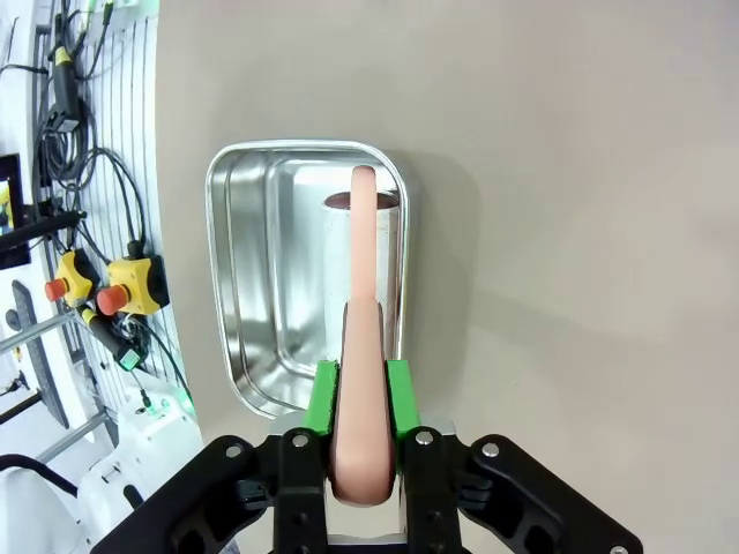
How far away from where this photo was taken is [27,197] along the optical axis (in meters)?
0.650

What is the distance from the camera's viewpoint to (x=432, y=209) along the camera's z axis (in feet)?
0.815

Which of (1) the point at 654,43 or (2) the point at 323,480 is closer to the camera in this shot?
(2) the point at 323,480

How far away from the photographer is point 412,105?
23.2 centimetres

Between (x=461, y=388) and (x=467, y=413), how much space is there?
2.2 centimetres

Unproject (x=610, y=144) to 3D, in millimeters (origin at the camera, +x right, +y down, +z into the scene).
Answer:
(132, -76, 195)

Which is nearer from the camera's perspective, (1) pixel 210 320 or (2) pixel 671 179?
(2) pixel 671 179

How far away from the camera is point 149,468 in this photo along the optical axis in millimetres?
565

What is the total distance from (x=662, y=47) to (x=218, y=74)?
0.978 feet

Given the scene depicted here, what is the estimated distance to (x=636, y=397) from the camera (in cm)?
23.0

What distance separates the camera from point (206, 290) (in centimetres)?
34.5

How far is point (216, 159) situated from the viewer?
230mm

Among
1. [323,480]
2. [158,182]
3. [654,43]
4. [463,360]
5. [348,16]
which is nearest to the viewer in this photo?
[323,480]

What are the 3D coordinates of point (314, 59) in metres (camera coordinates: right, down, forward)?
(-0.036, -0.146, 0.245)

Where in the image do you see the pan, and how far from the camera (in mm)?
[248, 287], 291 mm

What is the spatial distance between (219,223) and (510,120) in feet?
0.607

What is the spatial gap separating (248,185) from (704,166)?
28.3cm

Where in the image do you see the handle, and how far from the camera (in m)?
[363, 266], 0.168 m

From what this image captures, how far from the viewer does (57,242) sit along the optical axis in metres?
0.695
